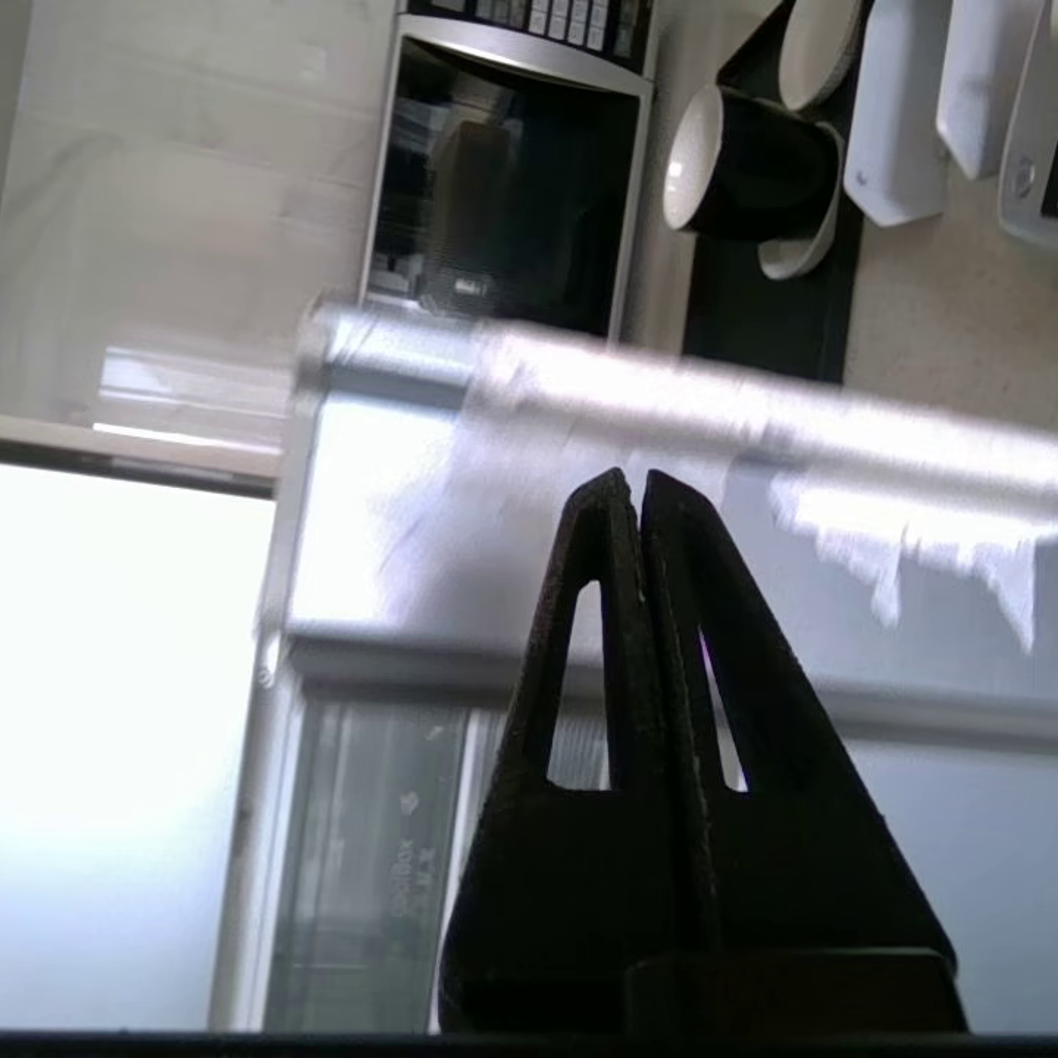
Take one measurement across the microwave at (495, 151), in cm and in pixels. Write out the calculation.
Physical size ≈ 27.9 cm
Edges: (382, 136), (641, 171)
Size in pixels = √((641 − 382)² + (171 − 136)²) = 261 px
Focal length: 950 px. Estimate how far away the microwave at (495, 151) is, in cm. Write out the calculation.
Depth = focal length × physical size / size in pixels = 950 × 27.9 / 261 = 101.6 cm
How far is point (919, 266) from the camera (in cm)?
56.3
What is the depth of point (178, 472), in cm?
69.5
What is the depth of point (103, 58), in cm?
133.4
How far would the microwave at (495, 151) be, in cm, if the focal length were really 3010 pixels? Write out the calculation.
Depth = focal length × physical size / size in pixels = 3010 × 27.9 / 261 = 321.8 cm
